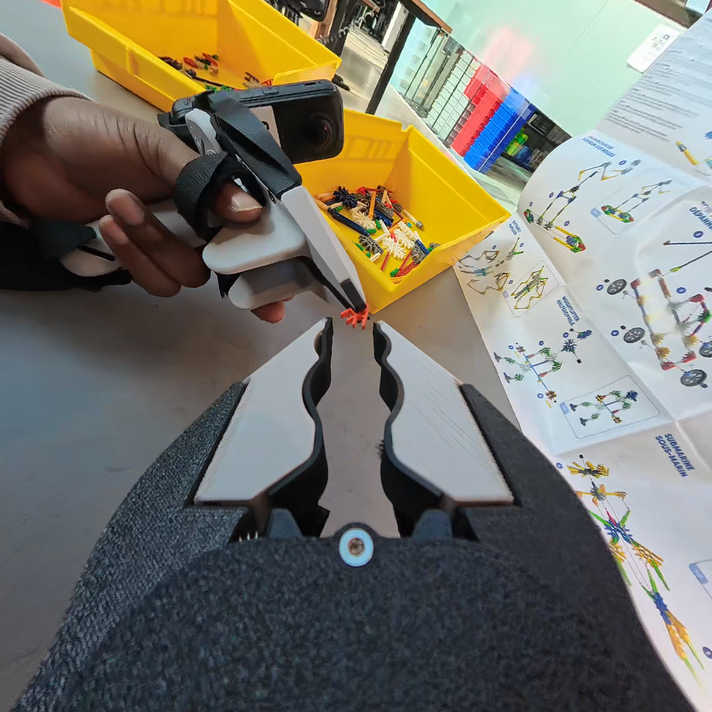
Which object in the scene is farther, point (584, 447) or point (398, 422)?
point (584, 447)

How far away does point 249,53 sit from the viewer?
1.628ft

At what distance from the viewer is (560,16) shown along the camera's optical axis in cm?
321.4

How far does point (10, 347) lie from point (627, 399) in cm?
49.7

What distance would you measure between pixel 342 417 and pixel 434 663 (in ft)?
0.66

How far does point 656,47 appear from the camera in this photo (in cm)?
278.4

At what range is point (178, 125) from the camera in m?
0.18

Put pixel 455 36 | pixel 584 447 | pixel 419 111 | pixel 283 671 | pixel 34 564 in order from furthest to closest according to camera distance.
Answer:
pixel 419 111 → pixel 455 36 → pixel 584 447 → pixel 34 564 → pixel 283 671

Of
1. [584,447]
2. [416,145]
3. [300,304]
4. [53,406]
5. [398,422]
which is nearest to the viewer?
[398,422]

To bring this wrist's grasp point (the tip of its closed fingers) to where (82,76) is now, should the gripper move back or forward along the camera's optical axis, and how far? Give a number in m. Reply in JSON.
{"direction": "forward", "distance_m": 0.172}

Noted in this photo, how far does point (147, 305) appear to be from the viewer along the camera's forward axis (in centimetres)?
21.5

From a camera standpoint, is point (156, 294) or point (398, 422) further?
point (156, 294)

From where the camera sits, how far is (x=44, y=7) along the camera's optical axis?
364 millimetres

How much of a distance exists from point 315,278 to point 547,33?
5.20 metres

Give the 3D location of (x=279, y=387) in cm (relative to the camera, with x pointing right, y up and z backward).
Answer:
(-2.4, -1.0, -9.4)

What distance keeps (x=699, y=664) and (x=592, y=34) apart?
502.1cm

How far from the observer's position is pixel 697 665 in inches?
8.61

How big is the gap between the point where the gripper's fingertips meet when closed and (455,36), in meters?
6.01

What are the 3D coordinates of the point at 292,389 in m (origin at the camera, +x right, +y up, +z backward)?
(-0.020, -0.010, -0.093)

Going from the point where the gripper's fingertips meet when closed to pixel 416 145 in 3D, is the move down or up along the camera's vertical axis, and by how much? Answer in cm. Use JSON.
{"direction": "up", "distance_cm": 31.8}

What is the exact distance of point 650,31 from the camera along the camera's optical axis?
2.79 metres

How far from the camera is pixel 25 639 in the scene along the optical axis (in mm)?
116

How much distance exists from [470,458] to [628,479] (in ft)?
1.14

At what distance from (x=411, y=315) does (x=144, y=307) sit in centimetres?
26.4

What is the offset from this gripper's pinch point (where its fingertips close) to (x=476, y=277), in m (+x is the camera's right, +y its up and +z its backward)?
(0.201, 0.117, -0.345)

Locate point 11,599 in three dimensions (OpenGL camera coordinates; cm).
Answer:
(-13.8, -9.8, -12.0)

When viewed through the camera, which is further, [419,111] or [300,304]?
[419,111]
